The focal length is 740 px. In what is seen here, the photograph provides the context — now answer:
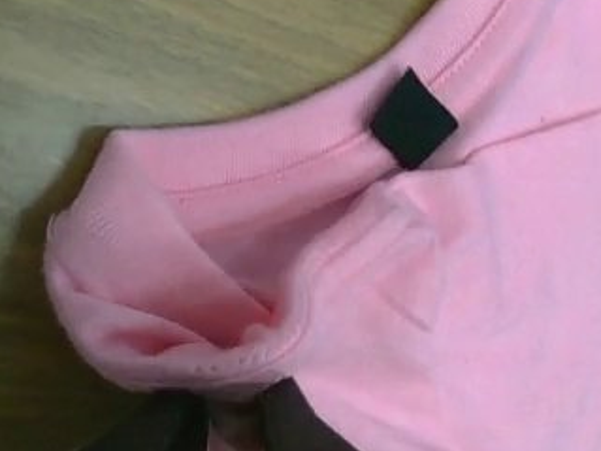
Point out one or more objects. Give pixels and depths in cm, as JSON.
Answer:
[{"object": "t-shirt", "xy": [556, 255], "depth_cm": 20.9}]

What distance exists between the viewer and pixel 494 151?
0.18 meters

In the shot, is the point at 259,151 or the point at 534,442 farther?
the point at 534,442

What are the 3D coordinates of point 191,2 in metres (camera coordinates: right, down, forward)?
(-0.020, -0.040, 0.136)

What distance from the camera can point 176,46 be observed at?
0.445 feet

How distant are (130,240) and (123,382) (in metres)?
0.03

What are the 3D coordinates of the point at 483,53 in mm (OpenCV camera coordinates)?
(42, -40, 177)

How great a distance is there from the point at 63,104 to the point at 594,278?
16.5 cm

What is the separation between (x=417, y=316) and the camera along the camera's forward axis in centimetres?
17.3

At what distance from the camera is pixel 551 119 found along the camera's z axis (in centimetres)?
19.9

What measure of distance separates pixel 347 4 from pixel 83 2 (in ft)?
0.19

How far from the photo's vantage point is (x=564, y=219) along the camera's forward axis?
208 mm

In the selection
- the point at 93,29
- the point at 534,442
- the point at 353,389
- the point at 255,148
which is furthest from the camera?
the point at 534,442

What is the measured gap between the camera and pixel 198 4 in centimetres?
13.7

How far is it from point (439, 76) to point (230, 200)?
0.06 meters

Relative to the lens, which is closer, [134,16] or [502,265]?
[134,16]

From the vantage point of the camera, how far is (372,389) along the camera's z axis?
171 mm

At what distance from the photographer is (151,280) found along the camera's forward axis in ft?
0.44
